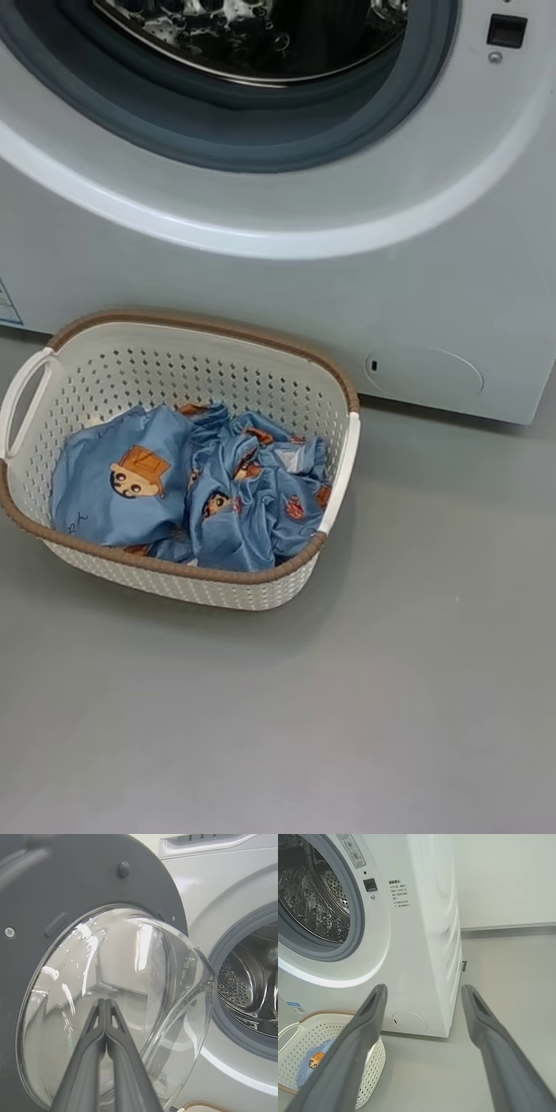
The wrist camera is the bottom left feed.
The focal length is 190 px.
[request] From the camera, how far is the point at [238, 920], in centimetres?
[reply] It's about 41.4 cm away.
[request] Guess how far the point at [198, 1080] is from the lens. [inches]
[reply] It's roughly 21.5 in from the lens.
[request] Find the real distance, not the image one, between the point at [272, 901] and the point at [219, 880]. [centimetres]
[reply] Best guess: 9.7 cm.
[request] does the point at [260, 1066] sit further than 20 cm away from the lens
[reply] yes
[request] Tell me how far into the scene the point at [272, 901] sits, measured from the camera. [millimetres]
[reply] Close to 380 mm.
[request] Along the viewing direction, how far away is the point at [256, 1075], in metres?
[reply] Close to 0.485 m.
